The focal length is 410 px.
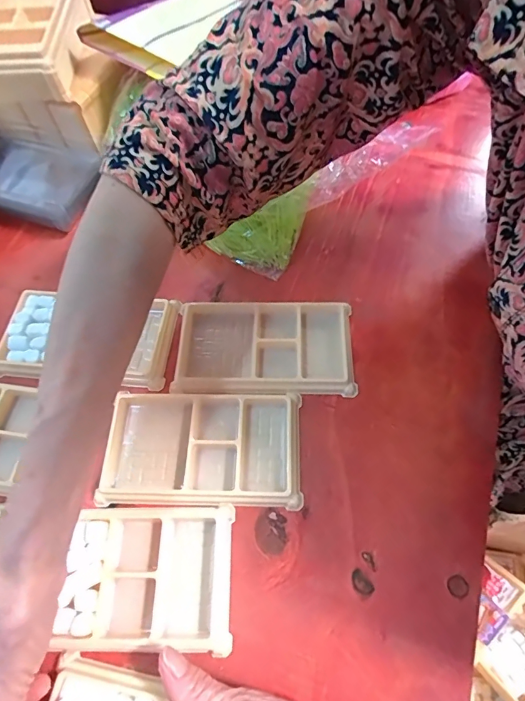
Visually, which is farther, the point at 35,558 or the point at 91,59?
the point at 91,59

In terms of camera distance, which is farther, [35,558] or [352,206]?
[352,206]

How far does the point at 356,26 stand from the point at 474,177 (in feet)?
0.910

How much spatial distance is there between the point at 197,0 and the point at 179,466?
42.4 cm

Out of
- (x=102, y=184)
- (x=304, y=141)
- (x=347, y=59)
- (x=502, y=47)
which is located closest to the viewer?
(x=502, y=47)

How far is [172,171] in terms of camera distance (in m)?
0.221

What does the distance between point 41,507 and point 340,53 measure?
0.836 ft

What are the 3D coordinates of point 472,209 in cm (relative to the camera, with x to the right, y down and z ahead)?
(19.8, -13.3, 38.4)

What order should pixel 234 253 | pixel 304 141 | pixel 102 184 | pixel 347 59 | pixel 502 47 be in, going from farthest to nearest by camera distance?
pixel 234 253
pixel 304 141
pixel 102 184
pixel 347 59
pixel 502 47

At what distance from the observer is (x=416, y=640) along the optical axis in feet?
0.766

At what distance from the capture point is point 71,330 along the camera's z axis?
0.204 meters

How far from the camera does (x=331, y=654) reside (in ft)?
0.761

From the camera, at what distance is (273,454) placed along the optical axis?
286 millimetres

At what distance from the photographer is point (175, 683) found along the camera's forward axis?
20.4 cm

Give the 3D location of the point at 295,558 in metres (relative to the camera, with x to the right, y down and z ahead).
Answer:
(0.021, 0.130, 0.256)

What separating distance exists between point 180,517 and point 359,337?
18.6cm

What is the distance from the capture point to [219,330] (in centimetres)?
33.6

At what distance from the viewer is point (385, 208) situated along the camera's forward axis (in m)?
0.386

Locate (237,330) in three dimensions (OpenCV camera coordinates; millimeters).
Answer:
(-21, -17, 336)

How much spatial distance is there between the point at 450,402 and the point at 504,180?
0.148 meters

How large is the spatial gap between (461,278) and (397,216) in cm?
8.6

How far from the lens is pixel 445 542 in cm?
25.4
